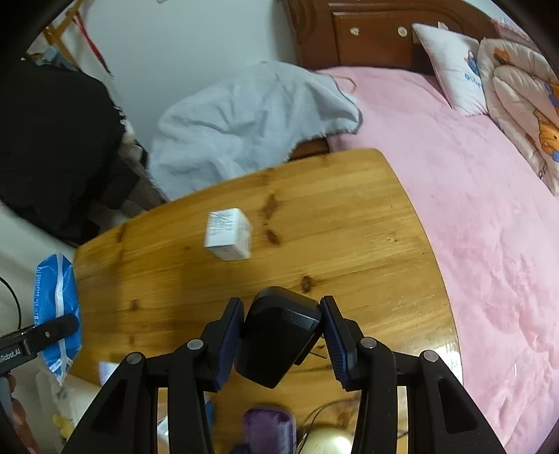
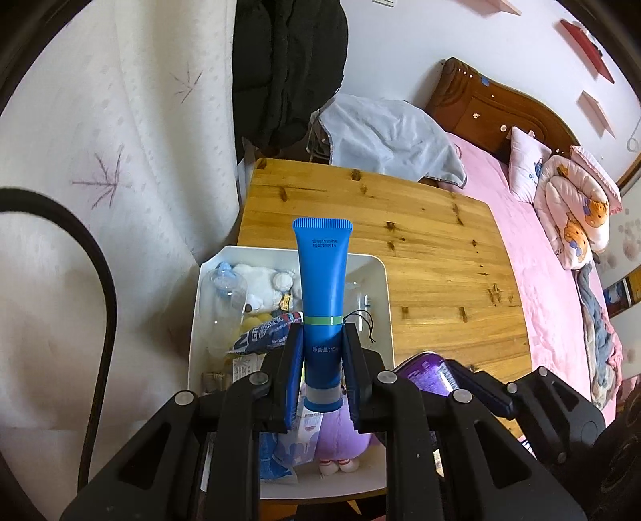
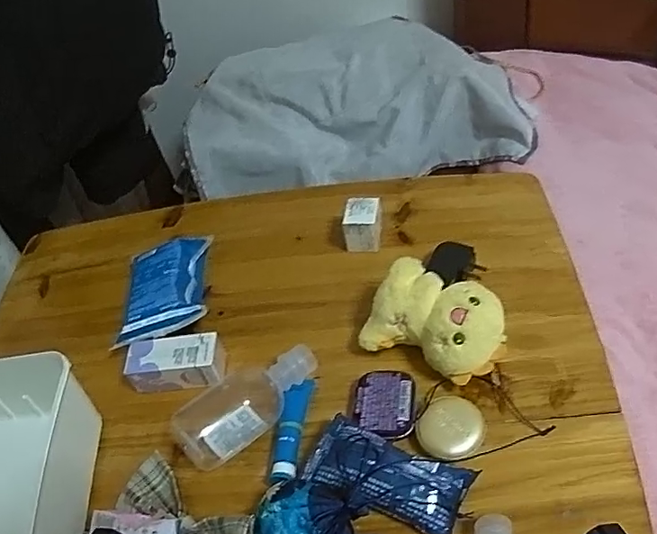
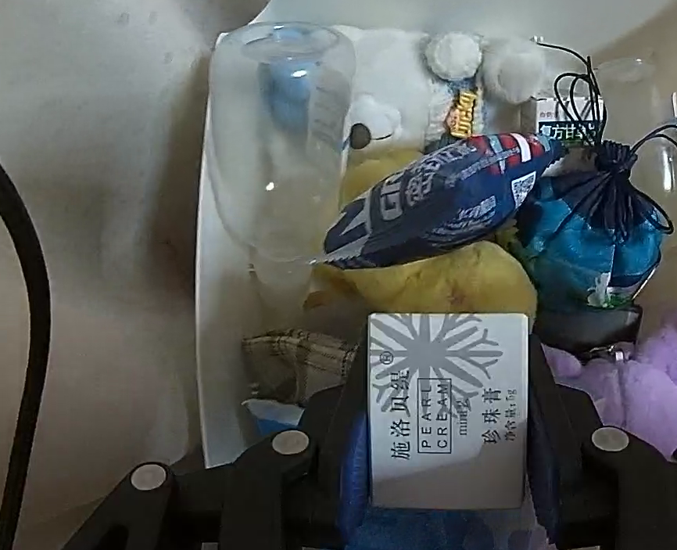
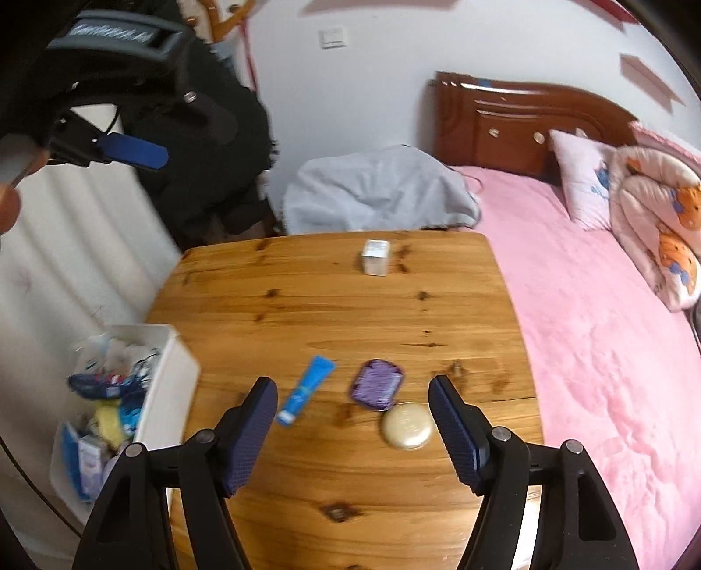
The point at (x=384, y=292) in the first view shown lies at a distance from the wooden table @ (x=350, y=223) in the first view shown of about 80 mm.
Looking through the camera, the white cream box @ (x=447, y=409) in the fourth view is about 93 mm away.
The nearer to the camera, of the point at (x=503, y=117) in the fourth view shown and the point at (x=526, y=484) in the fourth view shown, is the point at (x=526, y=484) in the fourth view shown.
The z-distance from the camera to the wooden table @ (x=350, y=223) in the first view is 216 mm.
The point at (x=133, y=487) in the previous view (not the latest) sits 76 mm from the camera.
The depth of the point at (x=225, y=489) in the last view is 56 mm.
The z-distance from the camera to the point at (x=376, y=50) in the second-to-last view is 230 mm.
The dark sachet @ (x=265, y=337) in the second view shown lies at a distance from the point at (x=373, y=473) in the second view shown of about 236 mm.
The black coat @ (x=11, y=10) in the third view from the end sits 531 mm from the camera.
